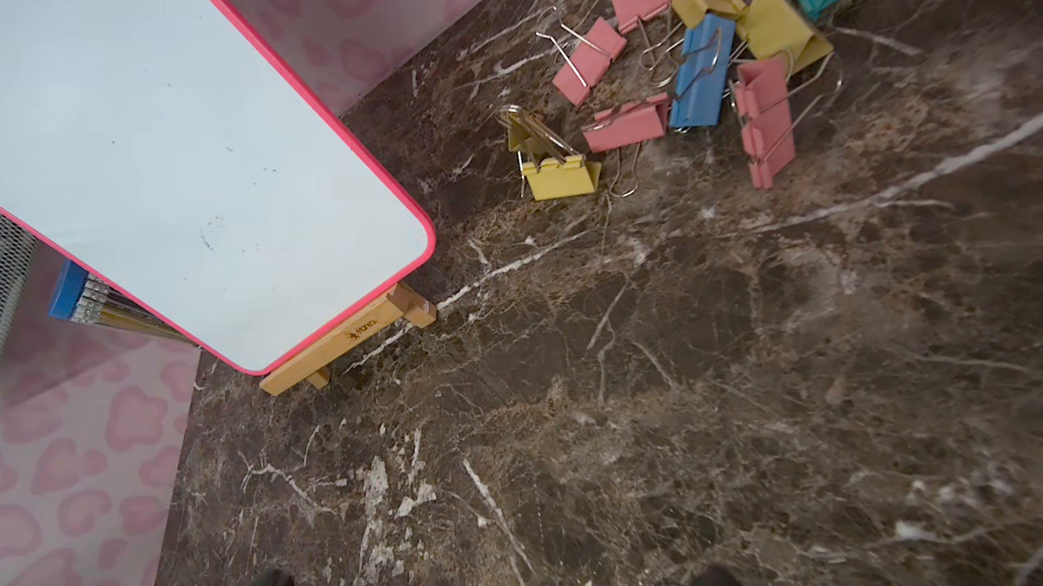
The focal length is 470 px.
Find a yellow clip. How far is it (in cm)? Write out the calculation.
Pixel: (777, 31)
Opposite edges: (748, 5), (809, 65)
Span in pixels = sqrt((809 - 748)^2 + (65 - 5)^2) = 86 px
True span: about 4.9 cm
Depth = focal length * true span / span in pixels = 470 * 4.9 / 86 = 26.8 cm
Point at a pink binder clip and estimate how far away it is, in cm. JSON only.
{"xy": [627, 124], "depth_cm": 30.0}
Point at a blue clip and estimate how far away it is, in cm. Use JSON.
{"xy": [707, 49], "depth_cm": 26.8}
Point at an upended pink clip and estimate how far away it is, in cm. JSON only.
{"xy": [599, 49], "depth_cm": 33.5}
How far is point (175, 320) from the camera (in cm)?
43.8
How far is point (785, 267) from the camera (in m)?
0.24
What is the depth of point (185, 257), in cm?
38.8
